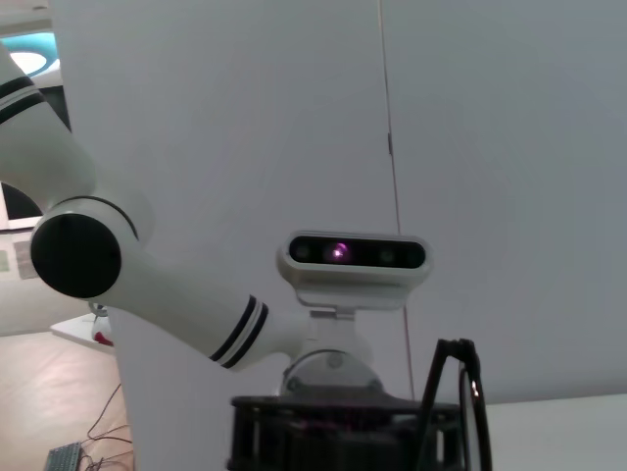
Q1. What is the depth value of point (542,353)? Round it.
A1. Approx. 82 centimeters

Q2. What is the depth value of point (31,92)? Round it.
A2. Approx. 40 centimeters

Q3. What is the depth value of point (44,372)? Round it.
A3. Approx. 248 centimeters

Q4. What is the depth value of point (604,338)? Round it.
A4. Approx. 81 centimeters

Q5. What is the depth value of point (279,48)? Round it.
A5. Approx. 78 centimeters

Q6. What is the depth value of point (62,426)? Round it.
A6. Approx. 203 centimeters

